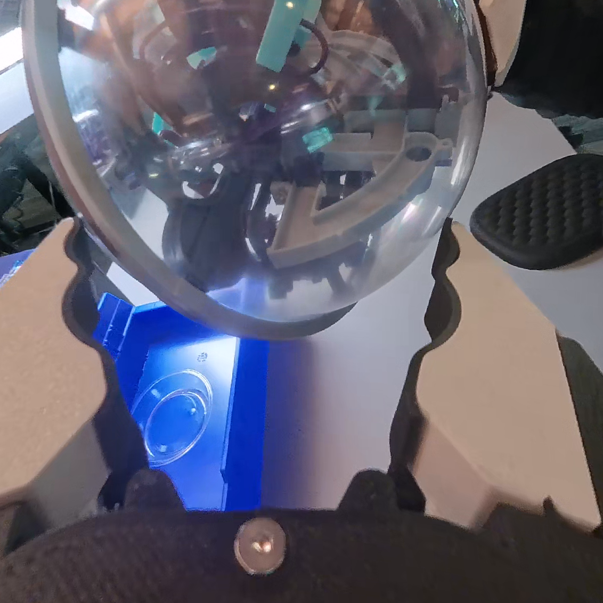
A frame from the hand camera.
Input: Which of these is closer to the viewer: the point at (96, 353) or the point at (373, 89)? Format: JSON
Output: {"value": "point at (96, 353)"}
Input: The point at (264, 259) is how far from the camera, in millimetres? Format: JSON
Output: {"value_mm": 108}
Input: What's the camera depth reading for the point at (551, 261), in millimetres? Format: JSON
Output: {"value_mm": 478}
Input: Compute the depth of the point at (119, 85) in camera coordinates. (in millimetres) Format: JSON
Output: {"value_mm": 92}
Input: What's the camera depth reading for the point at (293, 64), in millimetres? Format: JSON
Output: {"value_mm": 101}
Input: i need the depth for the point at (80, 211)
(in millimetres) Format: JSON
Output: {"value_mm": 93}
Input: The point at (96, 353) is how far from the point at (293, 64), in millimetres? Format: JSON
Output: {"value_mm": 81}
